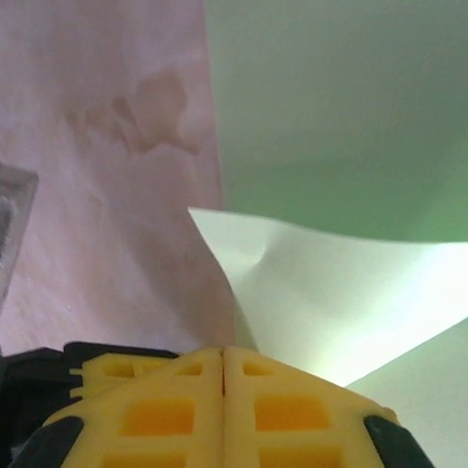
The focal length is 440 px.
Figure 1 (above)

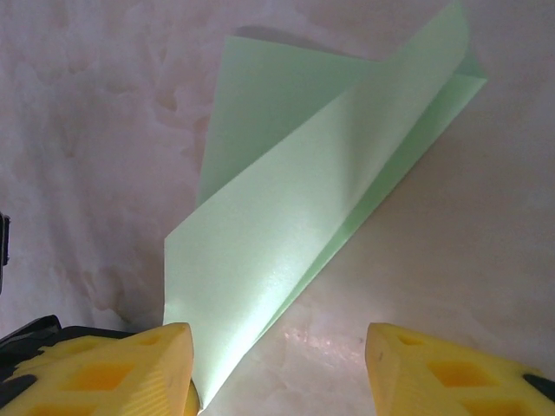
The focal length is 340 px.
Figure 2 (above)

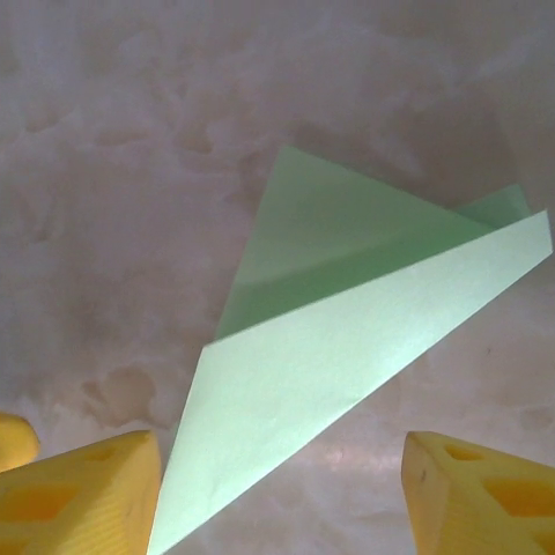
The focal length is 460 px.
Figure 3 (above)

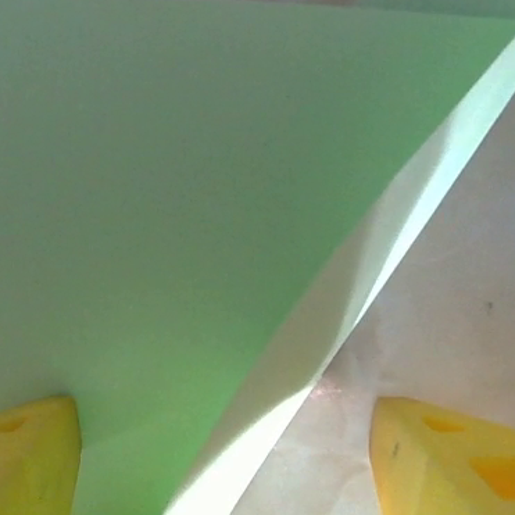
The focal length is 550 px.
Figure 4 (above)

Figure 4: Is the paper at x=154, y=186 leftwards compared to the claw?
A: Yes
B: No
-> A: Yes
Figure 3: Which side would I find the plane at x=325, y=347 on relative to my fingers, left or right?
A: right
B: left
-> A: right
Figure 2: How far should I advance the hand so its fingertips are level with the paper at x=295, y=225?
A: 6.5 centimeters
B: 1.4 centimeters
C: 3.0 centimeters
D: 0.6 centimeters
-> C: 3.0 centimeters
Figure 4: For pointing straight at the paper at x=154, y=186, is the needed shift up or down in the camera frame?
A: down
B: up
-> B: up
